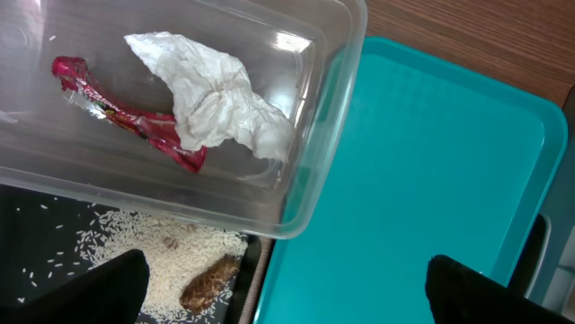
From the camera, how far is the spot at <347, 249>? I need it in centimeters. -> About 34.2 cm.
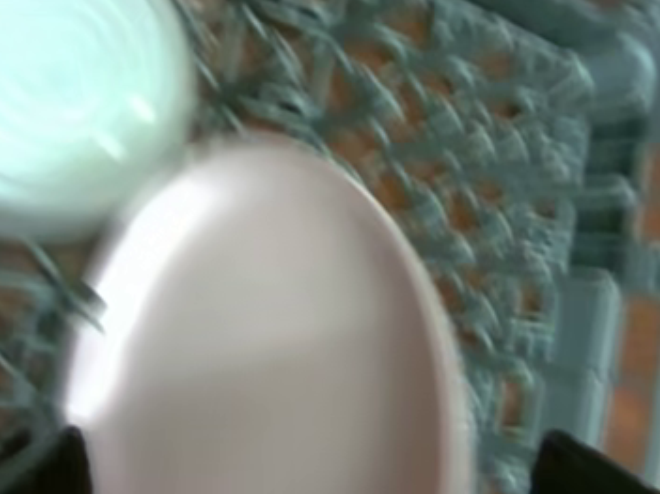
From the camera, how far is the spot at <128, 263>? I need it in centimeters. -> About 22.7 cm.
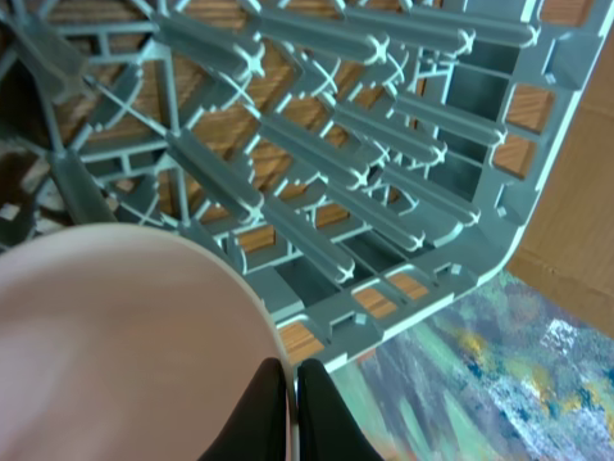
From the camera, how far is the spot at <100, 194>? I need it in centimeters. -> About 17.0 cm.
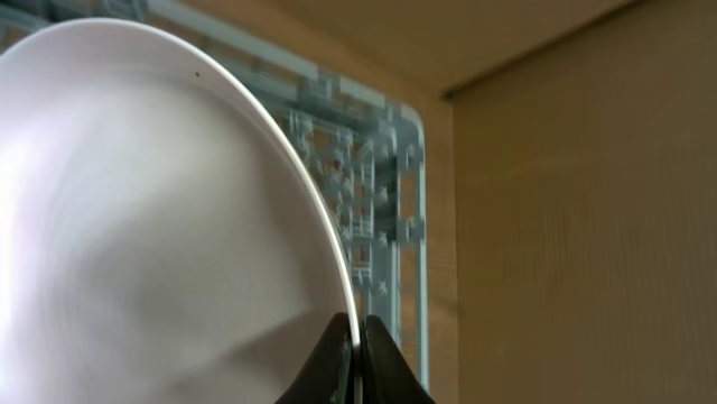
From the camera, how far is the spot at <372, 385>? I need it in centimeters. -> About 6.1 cm.
